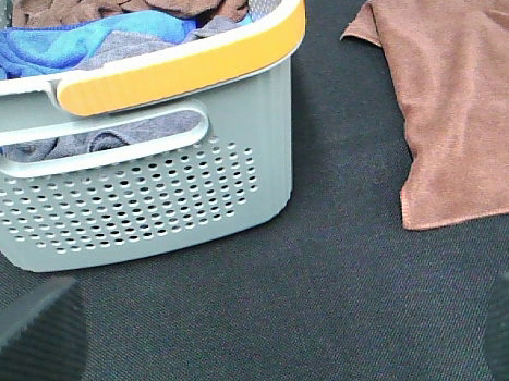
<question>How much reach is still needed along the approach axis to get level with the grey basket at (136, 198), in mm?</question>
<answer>I'd say 231 mm.</answer>
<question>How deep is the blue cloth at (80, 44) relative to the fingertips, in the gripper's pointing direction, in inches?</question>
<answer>15.3 in along the approach axis.</answer>
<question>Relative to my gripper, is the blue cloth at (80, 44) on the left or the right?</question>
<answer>For the blue cloth at (80, 44), it's left.</answer>
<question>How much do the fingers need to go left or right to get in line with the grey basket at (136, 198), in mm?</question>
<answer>96 mm to the left.</answer>
